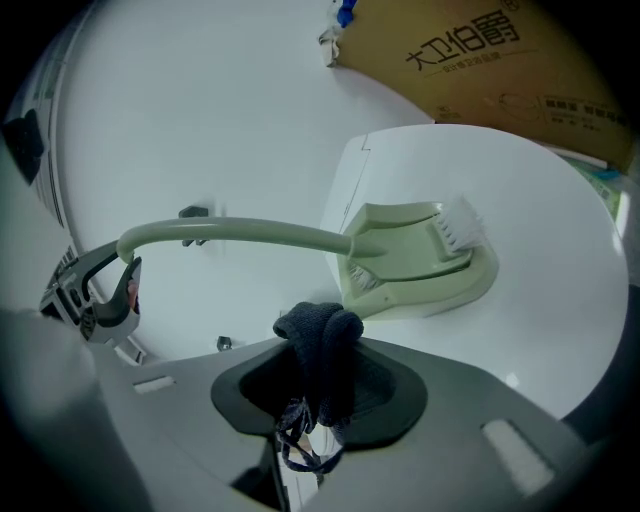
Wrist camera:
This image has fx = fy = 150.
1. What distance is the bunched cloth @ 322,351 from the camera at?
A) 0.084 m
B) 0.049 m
A) 0.084 m
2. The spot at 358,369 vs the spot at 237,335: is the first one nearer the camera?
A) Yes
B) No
A) Yes
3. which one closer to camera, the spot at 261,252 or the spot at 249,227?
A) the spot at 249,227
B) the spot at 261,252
A) the spot at 249,227
